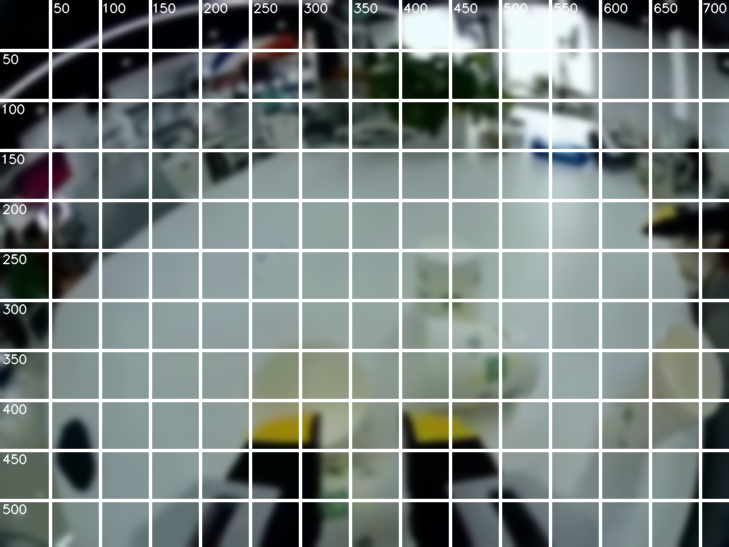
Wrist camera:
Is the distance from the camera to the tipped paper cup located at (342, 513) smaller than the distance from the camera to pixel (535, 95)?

yes

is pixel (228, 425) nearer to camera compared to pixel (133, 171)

yes

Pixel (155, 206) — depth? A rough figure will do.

about 1059 millimeters

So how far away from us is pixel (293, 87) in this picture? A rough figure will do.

about 4886 millimeters

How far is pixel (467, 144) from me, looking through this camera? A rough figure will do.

about 745 millimeters

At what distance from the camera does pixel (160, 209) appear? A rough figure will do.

about 1077 millimeters

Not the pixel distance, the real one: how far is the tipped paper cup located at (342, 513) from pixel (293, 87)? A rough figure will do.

about 6363 millimeters

